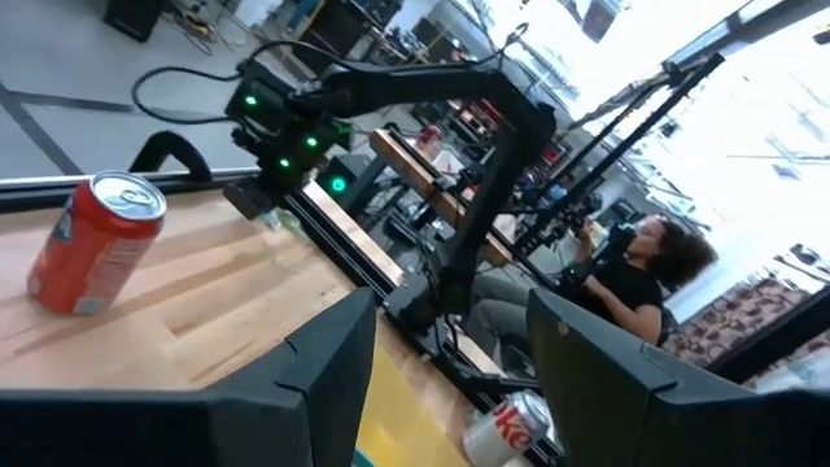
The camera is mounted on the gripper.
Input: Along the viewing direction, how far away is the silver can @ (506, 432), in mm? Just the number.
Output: 561
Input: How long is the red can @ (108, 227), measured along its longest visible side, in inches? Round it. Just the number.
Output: 5
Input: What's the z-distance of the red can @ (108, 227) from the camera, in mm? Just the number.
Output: 317
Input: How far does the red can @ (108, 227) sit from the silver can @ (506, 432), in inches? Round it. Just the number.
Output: 20
